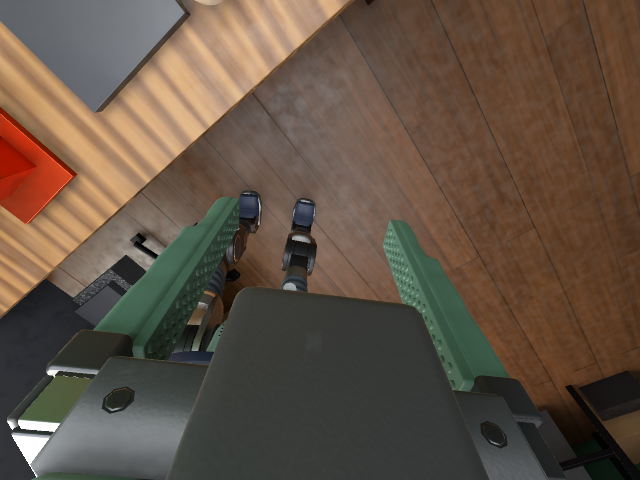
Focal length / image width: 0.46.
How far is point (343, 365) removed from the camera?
0.127ft

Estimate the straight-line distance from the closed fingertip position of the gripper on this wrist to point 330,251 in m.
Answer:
1.401

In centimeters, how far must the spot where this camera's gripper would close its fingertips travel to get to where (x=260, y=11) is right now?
45.6

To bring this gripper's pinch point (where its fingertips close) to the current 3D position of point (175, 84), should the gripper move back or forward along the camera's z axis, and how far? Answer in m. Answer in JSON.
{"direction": "forward", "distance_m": 0.344}

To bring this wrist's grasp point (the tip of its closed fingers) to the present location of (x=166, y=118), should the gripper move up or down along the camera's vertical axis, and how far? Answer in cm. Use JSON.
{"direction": "up", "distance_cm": 20.4}

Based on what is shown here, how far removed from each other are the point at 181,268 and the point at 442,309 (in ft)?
0.291

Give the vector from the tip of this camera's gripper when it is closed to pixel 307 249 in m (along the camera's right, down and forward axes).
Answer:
(-0.038, 0.041, 0.837)

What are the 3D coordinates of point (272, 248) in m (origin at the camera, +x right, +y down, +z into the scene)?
(-0.242, 0.043, 1.561)

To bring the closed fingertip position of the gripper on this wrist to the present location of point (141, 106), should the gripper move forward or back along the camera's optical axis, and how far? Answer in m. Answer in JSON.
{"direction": "forward", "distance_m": 0.361}

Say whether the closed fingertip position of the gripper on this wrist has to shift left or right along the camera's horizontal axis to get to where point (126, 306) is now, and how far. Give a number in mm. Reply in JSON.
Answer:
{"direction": "left", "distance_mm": 50}

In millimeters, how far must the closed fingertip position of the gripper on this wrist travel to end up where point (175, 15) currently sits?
474

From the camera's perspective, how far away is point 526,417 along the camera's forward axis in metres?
0.071

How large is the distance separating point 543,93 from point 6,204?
5.543ft

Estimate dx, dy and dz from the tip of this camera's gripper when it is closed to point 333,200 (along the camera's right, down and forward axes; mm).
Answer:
(66, -175, 1263)

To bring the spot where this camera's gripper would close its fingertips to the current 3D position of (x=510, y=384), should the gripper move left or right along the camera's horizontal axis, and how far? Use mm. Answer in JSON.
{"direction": "right", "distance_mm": 52}

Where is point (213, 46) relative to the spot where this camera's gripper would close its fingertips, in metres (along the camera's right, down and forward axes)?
(-0.166, -0.297, 0.318)

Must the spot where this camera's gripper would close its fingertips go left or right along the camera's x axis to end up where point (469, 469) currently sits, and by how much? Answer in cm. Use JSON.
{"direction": "right", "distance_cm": 1.8}

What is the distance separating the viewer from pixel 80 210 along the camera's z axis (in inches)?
24.65

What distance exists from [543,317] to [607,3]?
1480mm

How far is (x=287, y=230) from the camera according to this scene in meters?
1.510
